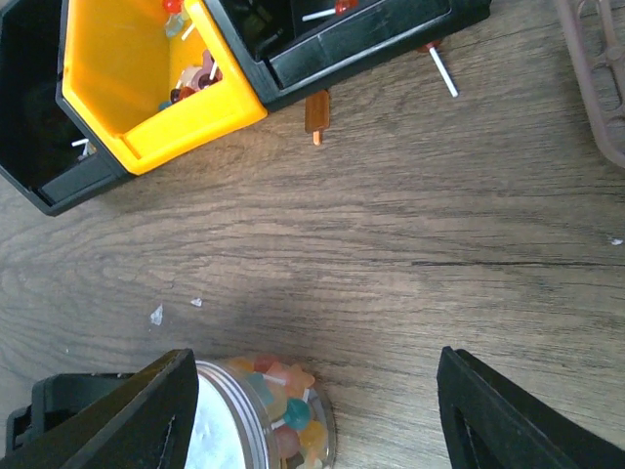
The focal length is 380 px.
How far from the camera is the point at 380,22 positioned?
0.582 feet

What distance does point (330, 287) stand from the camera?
0.21 metres

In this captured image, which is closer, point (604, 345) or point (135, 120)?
point (604, 345)

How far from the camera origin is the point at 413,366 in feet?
0.60

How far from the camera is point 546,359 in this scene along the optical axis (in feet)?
0.51

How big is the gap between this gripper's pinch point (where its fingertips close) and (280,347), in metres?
0.13

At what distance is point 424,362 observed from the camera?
180 mm

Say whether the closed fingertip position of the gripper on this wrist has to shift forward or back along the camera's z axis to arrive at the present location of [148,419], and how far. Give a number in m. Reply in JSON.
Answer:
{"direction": "back", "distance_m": 0.024}

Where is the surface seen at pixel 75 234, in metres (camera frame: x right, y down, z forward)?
(-0.224, 0.000, 0.360)

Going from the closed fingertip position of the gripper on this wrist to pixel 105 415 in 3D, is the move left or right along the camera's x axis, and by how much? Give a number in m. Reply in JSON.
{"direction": "left", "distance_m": 0.035}

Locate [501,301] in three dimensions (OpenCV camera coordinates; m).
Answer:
(0.084, 0.030, 0.167)

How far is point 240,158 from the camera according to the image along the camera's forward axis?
263 millimetres

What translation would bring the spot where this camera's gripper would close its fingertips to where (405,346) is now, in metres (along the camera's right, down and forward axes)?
(0.045, 0.020, 0.090)

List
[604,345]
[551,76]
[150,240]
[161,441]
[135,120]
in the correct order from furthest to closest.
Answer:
[150,240], [135,120], [551,76], [604,345], [161,441]

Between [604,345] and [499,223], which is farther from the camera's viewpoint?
[499,223]

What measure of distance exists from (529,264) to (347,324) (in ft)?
0.30

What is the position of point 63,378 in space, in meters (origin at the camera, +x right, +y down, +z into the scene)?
(-0.134, 0.078, 0.204)

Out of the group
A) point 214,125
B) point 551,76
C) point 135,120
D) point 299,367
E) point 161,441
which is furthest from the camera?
point 135,120

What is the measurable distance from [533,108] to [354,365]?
15.1cm

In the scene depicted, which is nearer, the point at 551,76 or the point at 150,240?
the point at 551,76

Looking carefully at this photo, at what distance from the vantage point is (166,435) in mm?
80

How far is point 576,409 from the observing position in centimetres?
14.8

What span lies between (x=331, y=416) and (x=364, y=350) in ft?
0.13

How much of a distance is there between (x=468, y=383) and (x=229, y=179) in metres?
0.22

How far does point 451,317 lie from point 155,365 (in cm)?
13.8

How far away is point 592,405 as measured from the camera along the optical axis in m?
0.15

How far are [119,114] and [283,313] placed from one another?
177 mm
